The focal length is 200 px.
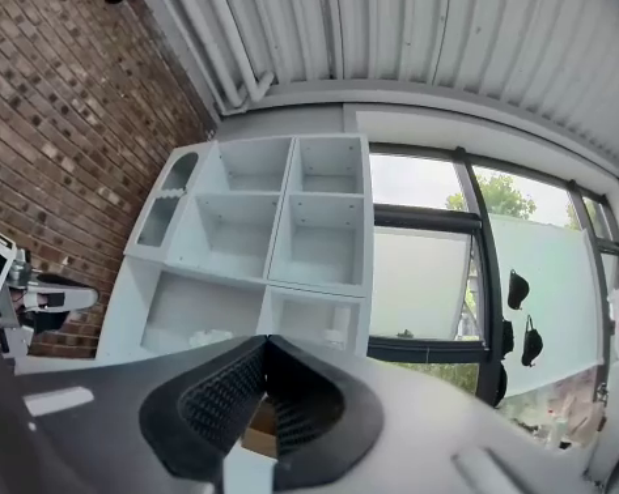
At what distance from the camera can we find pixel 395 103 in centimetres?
129.5

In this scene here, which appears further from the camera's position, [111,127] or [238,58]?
[238,58]

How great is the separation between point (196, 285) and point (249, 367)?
0.94m

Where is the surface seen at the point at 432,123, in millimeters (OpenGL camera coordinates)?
(965, 904, -1276)

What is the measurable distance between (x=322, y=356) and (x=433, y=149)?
6.496 ft

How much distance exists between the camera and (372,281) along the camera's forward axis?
545 mm

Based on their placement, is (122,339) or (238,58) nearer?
(122,339)

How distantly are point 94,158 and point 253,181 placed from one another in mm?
797

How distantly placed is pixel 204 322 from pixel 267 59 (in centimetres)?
187.2

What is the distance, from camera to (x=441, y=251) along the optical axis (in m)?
1.28

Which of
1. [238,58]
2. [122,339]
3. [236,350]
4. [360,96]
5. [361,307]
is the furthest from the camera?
[360,96]

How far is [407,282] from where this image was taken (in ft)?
4.06

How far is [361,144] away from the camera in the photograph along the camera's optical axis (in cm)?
72.9

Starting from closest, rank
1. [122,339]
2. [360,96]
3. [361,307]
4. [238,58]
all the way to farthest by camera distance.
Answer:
[361,307] → [122,339] → [238,58] → [360,96]

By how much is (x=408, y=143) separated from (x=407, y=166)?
0.20 metres

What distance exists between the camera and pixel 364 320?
50.8cm

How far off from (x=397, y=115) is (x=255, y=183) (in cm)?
117.0

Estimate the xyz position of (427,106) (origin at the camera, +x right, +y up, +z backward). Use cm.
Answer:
(93.7, 103.4, -124.4)

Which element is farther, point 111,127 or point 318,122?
point 318,122

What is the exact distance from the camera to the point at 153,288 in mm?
809

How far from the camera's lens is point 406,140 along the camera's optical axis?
1.48 m

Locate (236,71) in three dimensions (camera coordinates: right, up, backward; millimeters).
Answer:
(-526, 1432, -1192)

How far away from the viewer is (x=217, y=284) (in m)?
0.86
